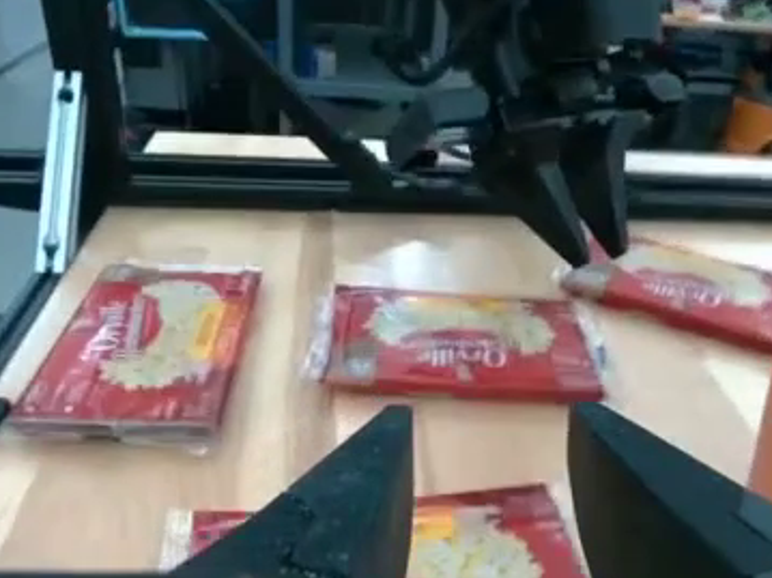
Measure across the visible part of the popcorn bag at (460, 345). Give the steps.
True span ≈ 17.3 cm
Edge pixels: (316, 336), (601, 355)
Apparent span = √((601 - 316)² + (355 - 336)²) = 286 px
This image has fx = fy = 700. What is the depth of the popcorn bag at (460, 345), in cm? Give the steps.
Depth = focal length · true span / apparent span = 700 · 17.3 / 286 = 42.3 cm
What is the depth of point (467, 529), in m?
0.293
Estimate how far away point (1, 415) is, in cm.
34.0
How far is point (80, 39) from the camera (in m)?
0.486
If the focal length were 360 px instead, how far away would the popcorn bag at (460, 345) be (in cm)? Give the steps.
Depth = focal length · true span / apparent span = 360 · 17.3 / 286 = 21.8 cm
